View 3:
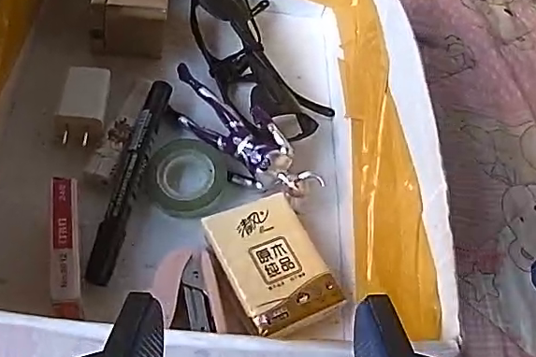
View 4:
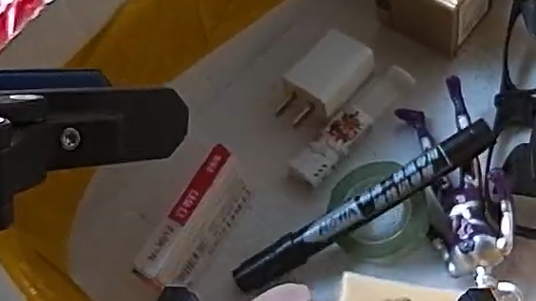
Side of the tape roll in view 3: left.
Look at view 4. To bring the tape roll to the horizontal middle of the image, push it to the left.
